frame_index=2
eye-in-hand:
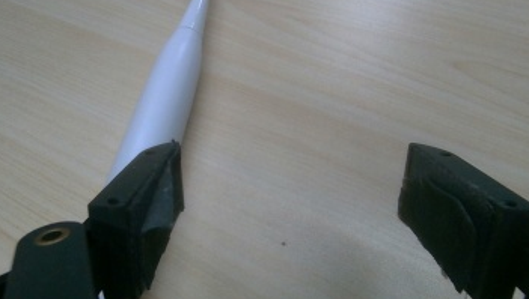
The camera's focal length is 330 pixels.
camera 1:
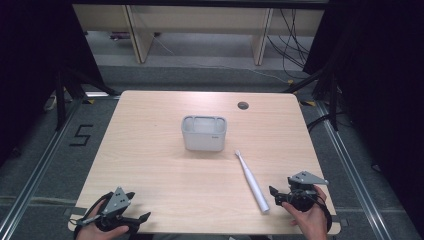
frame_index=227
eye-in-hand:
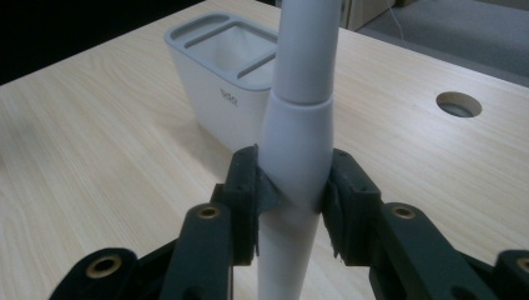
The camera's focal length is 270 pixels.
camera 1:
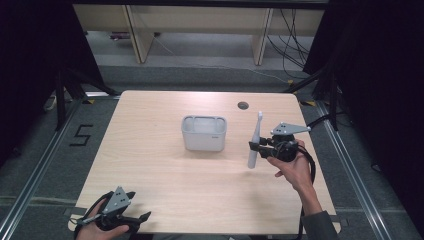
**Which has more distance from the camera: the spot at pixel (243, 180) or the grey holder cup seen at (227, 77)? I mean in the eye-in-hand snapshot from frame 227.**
grey holder cup seen at (227, 77)

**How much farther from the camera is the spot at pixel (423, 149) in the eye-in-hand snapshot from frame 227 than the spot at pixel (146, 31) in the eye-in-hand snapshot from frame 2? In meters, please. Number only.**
0.087

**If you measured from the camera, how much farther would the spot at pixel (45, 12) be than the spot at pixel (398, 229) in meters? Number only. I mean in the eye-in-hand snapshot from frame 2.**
0.074

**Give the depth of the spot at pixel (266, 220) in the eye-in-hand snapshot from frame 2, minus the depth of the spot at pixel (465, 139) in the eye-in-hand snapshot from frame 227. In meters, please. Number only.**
-0.152

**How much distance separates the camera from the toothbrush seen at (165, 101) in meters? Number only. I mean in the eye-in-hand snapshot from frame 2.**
0.159

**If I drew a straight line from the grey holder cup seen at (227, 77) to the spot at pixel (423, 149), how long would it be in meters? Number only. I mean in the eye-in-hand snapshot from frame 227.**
0.228

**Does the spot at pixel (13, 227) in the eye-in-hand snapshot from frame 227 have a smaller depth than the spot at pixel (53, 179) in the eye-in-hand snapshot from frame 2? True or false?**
False.

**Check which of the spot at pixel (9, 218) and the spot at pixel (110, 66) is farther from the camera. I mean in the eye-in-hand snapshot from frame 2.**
spot at pixel (110, 66)

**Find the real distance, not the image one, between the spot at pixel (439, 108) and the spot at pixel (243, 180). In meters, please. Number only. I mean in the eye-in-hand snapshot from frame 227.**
0.343

